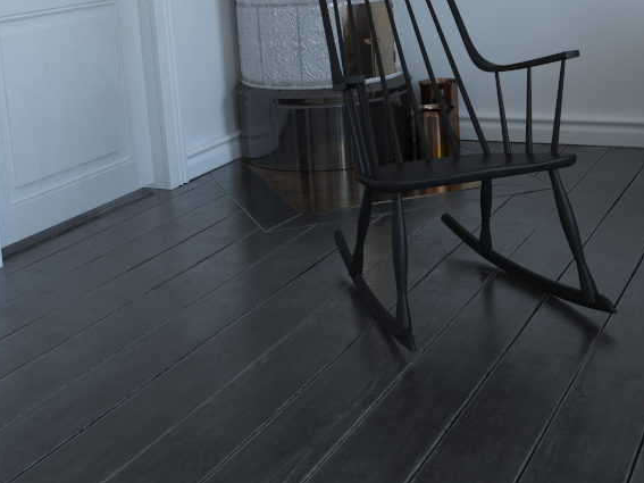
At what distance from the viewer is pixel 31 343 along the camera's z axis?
2.57 m

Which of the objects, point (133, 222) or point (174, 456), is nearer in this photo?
point (174, 456)

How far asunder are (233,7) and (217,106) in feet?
1.47

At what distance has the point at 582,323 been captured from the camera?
2.51 meters

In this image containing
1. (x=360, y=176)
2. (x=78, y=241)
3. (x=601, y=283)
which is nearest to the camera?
(x=360, y=176)

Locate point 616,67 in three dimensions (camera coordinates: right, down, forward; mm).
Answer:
(1192, -705, 4076)

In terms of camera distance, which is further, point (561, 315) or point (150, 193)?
point (150, 193)

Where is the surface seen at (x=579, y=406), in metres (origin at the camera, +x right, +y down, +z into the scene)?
(0.52, 0.32, 2.12)

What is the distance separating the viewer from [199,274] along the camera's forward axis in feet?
9.81

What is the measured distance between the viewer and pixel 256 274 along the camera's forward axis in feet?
9.72

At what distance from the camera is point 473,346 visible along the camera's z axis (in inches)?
95.3

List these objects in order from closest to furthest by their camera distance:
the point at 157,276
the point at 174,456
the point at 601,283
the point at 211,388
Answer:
the point at 174,456, the point at 211,388, the point at 601,283, the point at 157,276

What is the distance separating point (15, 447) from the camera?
6.81ft

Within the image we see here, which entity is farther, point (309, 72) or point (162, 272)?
point (309, 72)

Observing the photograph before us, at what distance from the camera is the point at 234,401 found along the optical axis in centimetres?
222

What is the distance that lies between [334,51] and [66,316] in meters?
1.02

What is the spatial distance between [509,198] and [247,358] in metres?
1.47

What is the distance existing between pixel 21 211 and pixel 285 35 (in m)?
1.29

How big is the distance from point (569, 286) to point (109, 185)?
1831mm

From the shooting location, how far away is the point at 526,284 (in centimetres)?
277

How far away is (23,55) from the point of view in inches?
127

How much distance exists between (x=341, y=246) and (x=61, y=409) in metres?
1.02

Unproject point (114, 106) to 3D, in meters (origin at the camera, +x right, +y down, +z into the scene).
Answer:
(-0.78, -0.50, 3.69)
